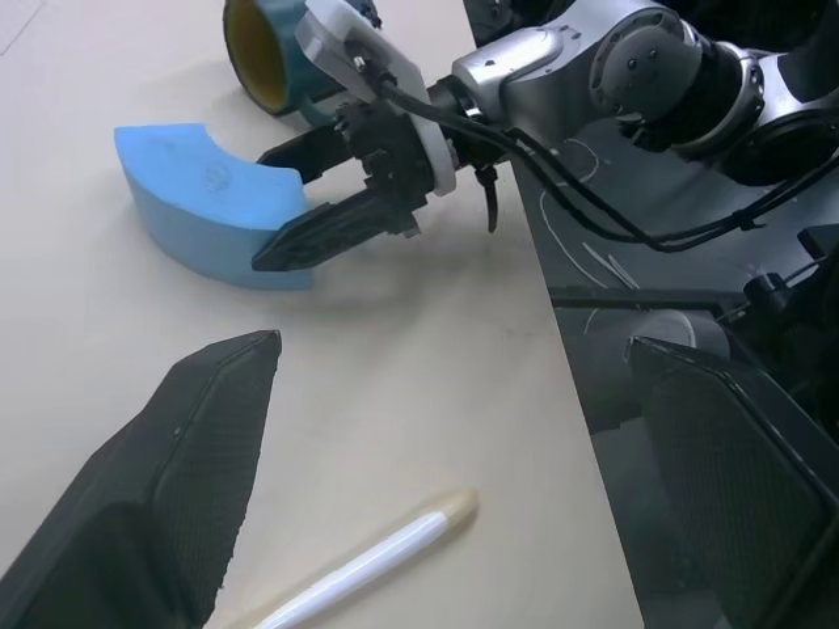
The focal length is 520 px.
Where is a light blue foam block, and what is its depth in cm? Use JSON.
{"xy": [211, 206], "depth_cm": 26.0}
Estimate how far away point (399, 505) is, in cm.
22.8
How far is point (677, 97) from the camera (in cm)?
28.3
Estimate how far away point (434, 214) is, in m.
0.342
